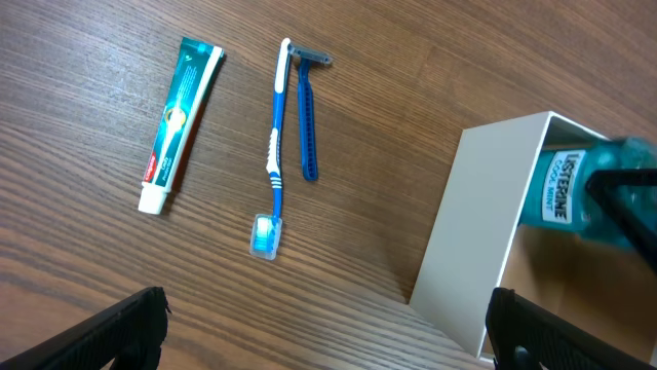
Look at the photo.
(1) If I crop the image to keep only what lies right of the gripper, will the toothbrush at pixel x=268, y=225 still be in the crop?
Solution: No
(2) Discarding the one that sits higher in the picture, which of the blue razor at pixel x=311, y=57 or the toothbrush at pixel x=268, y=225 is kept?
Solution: The toothbrush
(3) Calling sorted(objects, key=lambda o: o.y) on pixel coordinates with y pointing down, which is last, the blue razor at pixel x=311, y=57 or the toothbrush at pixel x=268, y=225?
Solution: The toothbrush
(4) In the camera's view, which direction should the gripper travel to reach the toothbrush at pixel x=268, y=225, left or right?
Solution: Left
